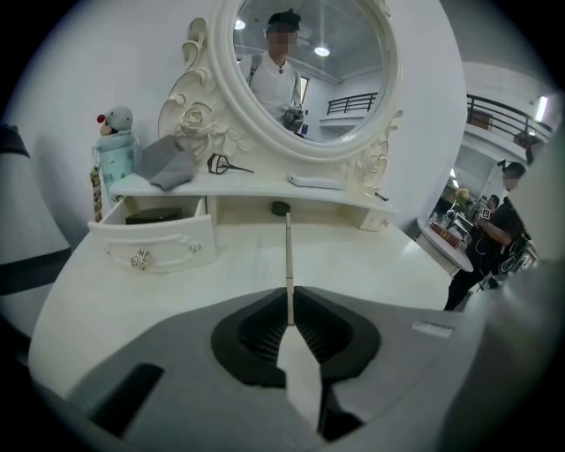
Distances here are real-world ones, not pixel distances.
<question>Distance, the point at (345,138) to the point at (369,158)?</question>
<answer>About 105 millimetres</answer>
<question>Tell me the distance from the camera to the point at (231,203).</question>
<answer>About 310 millimetres</answer>
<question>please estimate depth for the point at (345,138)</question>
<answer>About 334 millimetres</answer>
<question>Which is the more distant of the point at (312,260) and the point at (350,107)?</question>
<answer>The point at (350,107)</answer>
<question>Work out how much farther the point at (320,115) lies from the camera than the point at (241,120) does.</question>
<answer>About 4338 millimetres</answer>
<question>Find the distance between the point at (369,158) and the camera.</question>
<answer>About 363 millimetres</answer>
